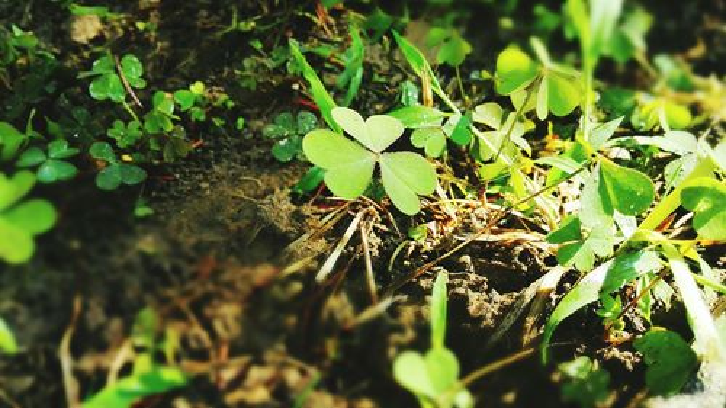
Q1. Please check if the cluster of small leaves seen at (289, 134)'s width goes beyond 30 millimetres.
A1. No.

Q2. What gripper opening do I need for the green leaf seen at (137, 388)? Reply in plain English.
A2. The estimated width of the green leaf seen at (137, 388) is 5 millimetres.

Q3. Say which is more distant from the camera: the three-leaf clover seen at (365, 160) or the green leaf seen at (137, 388). Reply in plain English.
A3. Checking the three-leaf clover seen at (365, 160) against the green leaf seen at (137, 388), the farther from the camera turns out to be the three-leaf clover.

Q4. What is the length of the three-leaf clover seen at (365, 160) at its widest or tallest, whichever is longer? Reply in plain English.
A4. The span of the three-leaf clover seen at (365, 160) along its longest direction is 29 millimetres.

